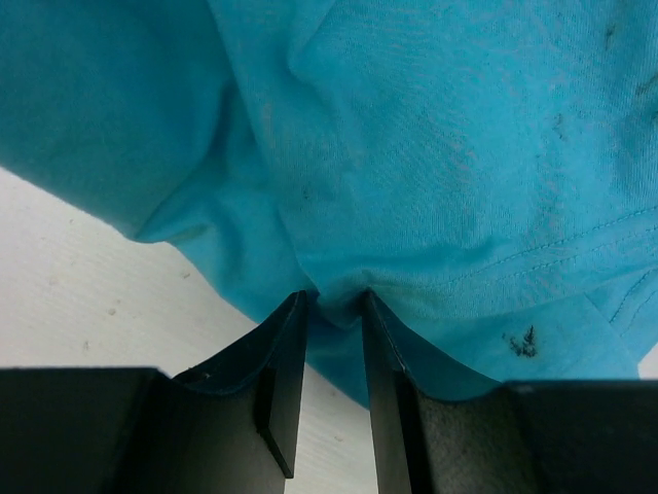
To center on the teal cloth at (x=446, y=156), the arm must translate right.
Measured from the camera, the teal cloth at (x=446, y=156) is 0.13 meters away.
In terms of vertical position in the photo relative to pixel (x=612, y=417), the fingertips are further up.
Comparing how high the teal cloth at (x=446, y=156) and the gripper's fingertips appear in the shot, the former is higher.
